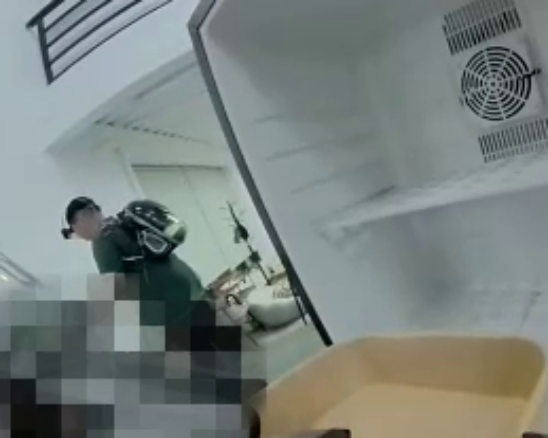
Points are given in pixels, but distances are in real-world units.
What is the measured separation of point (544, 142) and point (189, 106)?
13.522 ft

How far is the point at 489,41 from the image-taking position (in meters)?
0.280

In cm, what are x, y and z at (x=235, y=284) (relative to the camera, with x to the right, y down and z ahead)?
(-59.1, 95.8, 506.1)

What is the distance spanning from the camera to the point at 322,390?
16.9 centimetres

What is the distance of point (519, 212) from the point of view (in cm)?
30.1

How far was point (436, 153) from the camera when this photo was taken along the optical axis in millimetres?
377

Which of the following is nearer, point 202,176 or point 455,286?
point 455,286

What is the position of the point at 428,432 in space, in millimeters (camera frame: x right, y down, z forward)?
(62, 97, 113)

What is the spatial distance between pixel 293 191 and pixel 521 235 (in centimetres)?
27.5

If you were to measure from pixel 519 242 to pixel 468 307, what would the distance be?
107mm

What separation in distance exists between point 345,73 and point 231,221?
5.144m

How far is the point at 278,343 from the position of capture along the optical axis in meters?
3.441

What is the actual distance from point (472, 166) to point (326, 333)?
10.57 inches

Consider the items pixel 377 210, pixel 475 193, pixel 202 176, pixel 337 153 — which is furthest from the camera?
pixel 202 176

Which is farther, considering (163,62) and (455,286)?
(163,62)

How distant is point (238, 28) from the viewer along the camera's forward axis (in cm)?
34.1

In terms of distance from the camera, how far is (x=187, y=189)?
5.120 m

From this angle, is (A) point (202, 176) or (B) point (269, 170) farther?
(A) point (202, 176)

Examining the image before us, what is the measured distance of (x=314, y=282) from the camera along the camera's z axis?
35.5 cm

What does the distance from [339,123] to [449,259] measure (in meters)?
0.238

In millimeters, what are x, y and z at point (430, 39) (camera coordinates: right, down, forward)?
(162, -224, 339)

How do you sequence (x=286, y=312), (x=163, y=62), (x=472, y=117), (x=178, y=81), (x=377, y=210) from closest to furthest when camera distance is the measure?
(x=377, y=210)
(x=472, y=117)
(x=163, y=62)
(x=178, y=81)
(x=286, y=312)

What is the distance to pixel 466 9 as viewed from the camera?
11.46 inches
